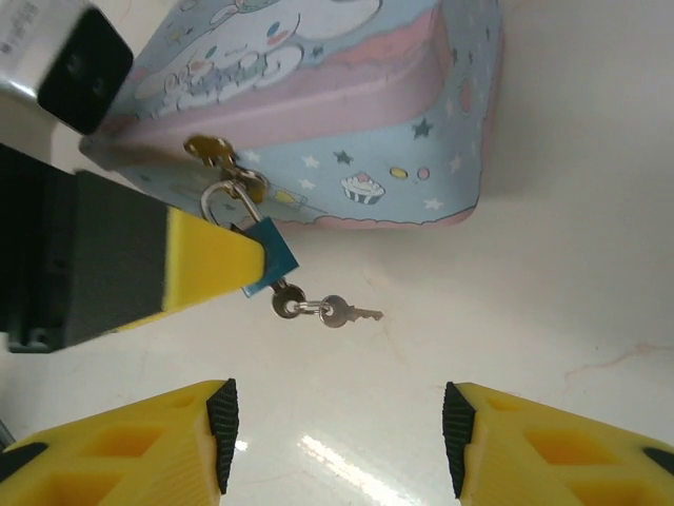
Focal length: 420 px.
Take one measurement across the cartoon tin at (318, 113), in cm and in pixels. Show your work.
Actual size ≈ 15.9 cm
Edge pixels: (106, 113), (488, 113)
Size in the image = 488 − 106 = 382 px
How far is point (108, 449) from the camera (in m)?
0.069
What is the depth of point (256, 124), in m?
0.135
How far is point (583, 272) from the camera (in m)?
0.170
